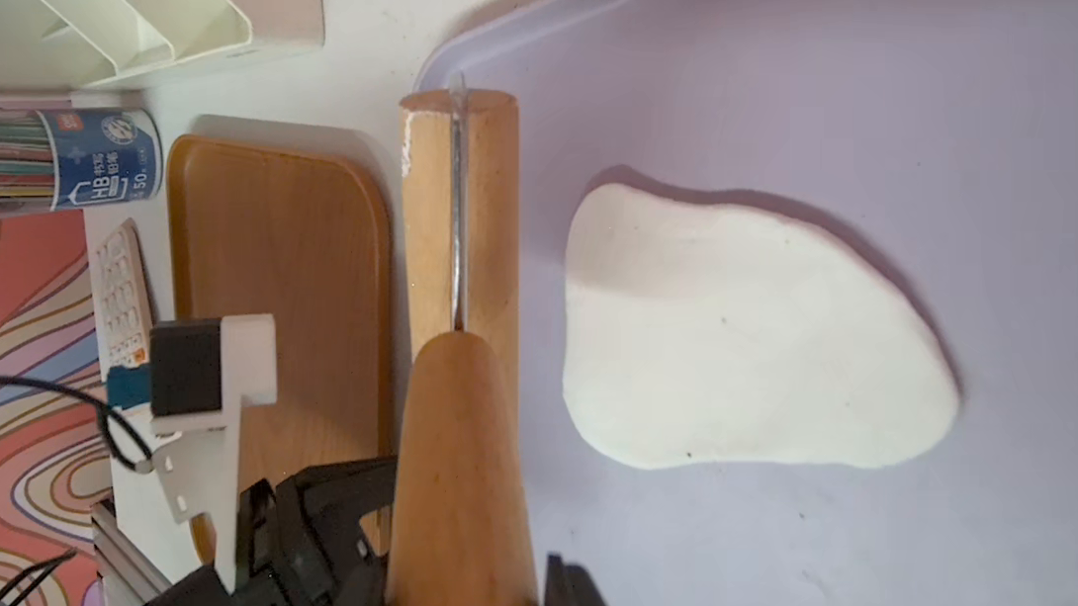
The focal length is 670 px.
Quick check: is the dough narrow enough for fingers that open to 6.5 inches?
Yep

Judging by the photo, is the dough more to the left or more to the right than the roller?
Right

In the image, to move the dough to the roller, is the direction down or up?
Up

